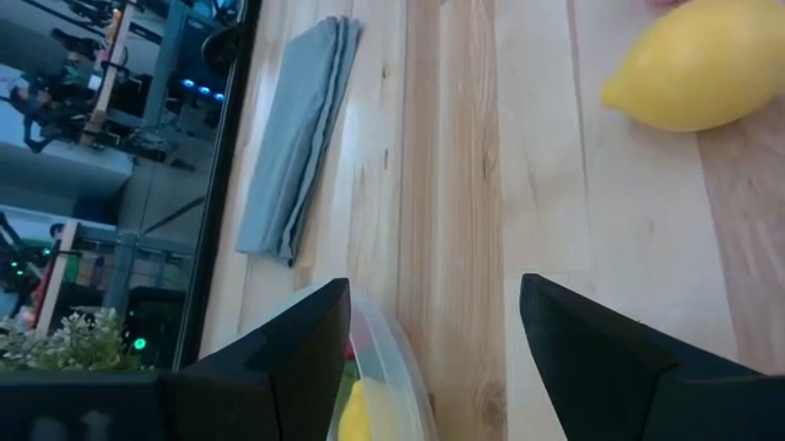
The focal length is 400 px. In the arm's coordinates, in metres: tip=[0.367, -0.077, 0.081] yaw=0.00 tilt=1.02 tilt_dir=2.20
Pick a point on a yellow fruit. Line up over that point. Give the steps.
Yellow fruit: at (699, 75)
Spot straight below the gripper: (571, 331)
Offset right in the picture ~ 0.071 m
Offset up in the picture ~ 0.071 m
Picture right, in the arm's axes = (cos(yaw), sin(yaw)) = (cos(0.00), sin(0.00)) = (1.000, 0.000)
Picture up, in the arm's axes = (-sin(yaw), cos(yaw)) = (0.000, 1.000)
Move = offset right * picture right + offset up * picture up = 0.071 * (1.000, 0.000) + 0.071 * (0.000, 1.000) = (0.071, 0.071) m
New position = tip + move = (0.367, -0.077) + (0.071, 0.071) = (0.438, -0.006) m
Length of the move = sqrt(0.071**2 + 0.071**2) = 0.100 m
Already lined up (within 0.02 m)? 0.100 >= 0.02, so no
